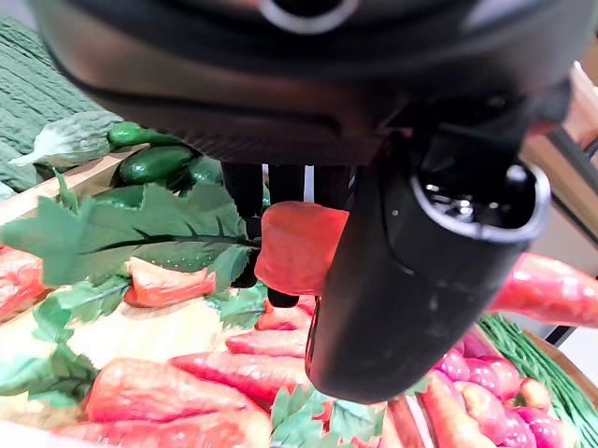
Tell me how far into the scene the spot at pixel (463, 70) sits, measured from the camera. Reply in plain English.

It's about 0.044m away.

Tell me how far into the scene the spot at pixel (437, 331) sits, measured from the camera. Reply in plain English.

It's about 0.063m away.

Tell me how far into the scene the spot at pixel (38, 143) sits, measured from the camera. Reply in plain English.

It's about 0.282m away.

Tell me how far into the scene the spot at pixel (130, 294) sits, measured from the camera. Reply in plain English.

It's about 0.239m away.

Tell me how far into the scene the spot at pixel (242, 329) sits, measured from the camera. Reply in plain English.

It's about 0.272m away.

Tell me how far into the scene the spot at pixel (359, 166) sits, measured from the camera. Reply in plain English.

It's about 0.086m away.

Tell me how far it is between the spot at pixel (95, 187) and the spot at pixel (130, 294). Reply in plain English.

Around 0.143m, point to point.

